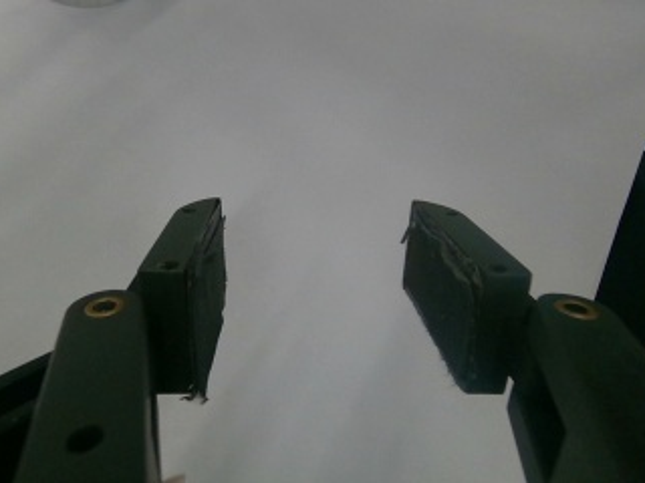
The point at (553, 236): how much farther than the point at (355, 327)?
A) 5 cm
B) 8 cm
A
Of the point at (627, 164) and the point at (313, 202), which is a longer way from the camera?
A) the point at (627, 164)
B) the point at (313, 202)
A
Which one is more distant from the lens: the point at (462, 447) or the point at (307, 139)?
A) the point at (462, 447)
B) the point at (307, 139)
B
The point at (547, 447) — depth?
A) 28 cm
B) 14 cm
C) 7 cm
C
